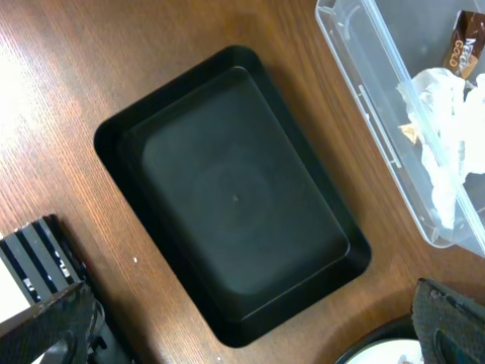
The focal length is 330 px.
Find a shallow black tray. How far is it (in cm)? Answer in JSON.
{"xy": [207, 156], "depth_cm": 36.5}
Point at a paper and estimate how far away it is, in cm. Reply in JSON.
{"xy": [465, 119], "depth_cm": 33.8}
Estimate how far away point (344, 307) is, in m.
0.386
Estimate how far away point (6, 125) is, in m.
0.351
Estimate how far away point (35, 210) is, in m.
0.358
